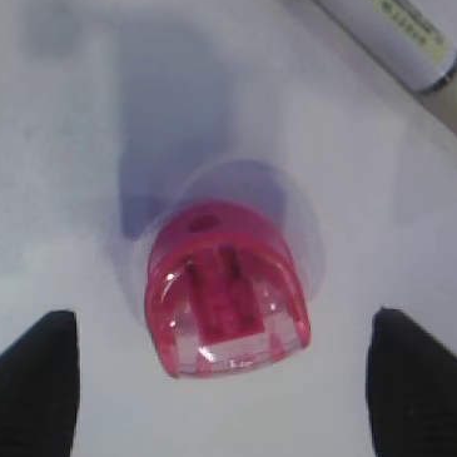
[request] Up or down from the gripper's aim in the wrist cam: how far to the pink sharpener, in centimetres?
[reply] Up: 0.3cm.
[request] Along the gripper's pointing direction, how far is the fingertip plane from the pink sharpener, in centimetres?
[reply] Roughly 1.9cm.
